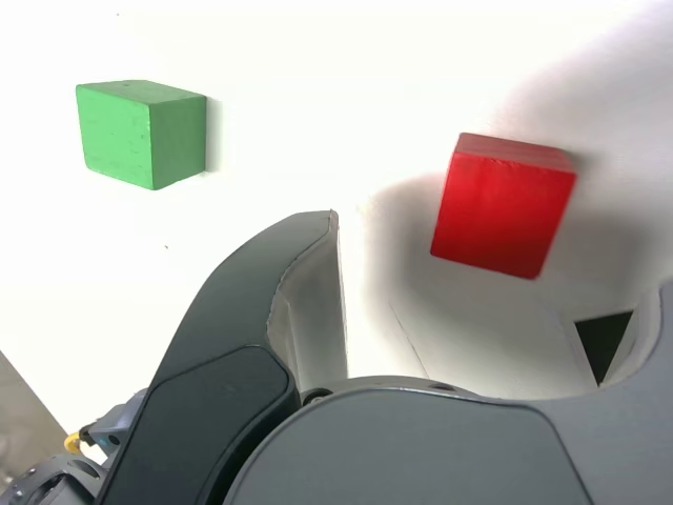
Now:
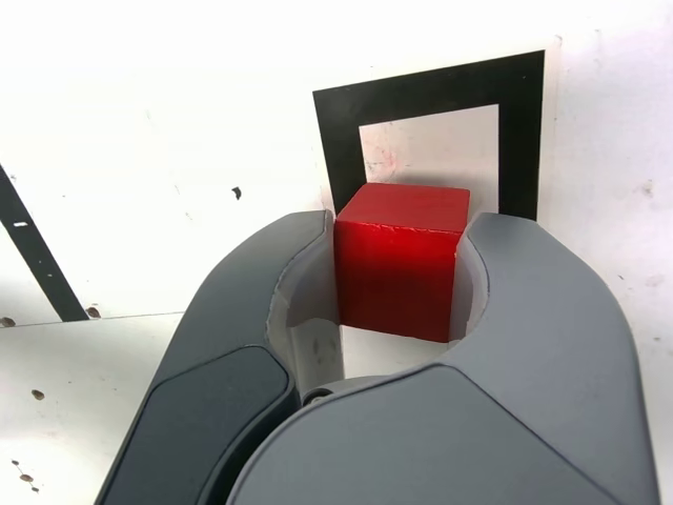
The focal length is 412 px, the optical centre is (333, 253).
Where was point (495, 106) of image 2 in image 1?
out of view
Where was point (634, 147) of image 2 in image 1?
out of view
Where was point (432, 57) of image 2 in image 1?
out of view
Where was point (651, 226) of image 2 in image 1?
out of view
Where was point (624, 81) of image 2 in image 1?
out of view
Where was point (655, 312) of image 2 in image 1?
out of view
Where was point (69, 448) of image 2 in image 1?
out of view
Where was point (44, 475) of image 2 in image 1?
out of view
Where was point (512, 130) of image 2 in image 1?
out of view
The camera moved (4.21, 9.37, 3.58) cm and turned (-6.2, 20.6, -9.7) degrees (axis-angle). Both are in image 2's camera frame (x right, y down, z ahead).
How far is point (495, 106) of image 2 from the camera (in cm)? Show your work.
Match in image 1: out of view, so can't triangulate
Depth by eye ~ 17.8 cm
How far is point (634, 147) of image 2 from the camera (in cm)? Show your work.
Match in image 1: out of view, so can't triangulate
Depth by eye ~ 18.1 cm
